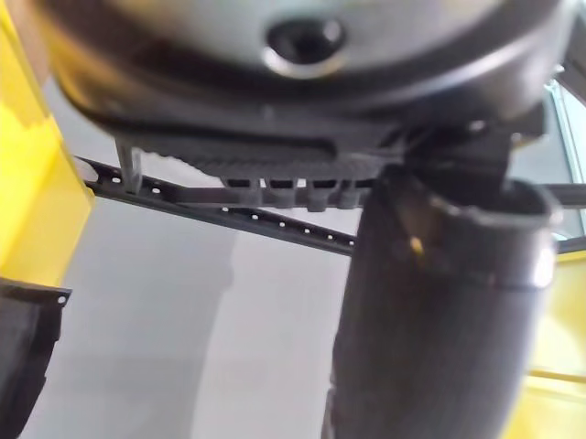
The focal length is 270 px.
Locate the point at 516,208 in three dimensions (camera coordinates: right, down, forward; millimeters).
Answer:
(34, -4, 44)

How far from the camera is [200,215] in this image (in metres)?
0.474

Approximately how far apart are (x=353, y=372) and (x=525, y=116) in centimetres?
6.7

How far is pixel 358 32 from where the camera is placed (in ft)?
0.161

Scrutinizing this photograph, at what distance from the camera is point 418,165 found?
0.057 metres

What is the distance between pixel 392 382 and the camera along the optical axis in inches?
2.19

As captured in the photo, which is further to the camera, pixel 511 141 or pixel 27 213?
pixel 27 213

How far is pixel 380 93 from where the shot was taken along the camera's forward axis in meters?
0.053

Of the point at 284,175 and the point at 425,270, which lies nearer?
the point at 425,270

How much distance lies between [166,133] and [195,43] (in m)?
0.021

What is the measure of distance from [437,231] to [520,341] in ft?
0.076

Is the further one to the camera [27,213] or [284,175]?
[27,213]

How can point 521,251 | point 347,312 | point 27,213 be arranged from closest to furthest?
point 521,251 < point 347,312 < point 27,213

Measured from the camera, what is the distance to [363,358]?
6.0 cm

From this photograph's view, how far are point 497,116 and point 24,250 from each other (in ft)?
1.213

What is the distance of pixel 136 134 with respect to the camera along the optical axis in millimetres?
63

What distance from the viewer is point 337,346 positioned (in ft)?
0.220

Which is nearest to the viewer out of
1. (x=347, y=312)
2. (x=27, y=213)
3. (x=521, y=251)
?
(x=521, y=251)

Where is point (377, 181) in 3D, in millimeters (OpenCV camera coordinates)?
(16, -12, 61)

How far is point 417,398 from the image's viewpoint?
5.4 centimetres

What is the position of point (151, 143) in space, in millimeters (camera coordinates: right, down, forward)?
(-36, -22, 65)
